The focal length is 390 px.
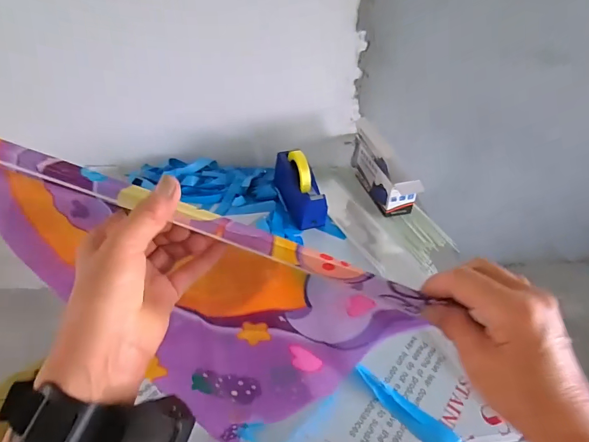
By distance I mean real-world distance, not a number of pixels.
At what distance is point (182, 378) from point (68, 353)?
28.0 centimetres

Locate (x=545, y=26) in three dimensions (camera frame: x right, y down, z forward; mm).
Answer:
(730, -566, 1145)

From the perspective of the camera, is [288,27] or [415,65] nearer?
[288,27]

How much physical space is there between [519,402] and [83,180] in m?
0.333

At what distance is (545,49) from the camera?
1.175m

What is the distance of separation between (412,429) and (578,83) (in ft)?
3.739

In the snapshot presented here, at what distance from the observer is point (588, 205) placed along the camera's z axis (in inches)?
53.16

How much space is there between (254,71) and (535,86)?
89.3 cm

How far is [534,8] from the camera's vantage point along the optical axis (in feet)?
3.734

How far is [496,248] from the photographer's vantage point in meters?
1.533

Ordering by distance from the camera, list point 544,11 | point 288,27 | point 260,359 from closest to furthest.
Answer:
point 260,359 < point 288,27 < point 544,11

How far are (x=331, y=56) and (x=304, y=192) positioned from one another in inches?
14.47

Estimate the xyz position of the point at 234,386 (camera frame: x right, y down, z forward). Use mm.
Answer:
(-72, 199, 471)

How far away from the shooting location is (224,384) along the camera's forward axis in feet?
1.539

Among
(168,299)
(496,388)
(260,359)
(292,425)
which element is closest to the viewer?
(496,388)

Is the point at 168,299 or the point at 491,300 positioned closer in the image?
the point at 491,300

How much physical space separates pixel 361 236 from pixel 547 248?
84.4 centimetres

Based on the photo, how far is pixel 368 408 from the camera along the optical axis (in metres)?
0.615

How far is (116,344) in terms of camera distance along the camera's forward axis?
236mm

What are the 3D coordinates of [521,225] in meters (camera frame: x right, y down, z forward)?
(0.846, 0.015, 1.467)

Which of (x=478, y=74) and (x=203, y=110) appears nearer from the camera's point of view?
(x=203, y=110)

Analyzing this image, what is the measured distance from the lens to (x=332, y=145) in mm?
1127

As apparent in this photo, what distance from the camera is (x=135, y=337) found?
0.807 ft
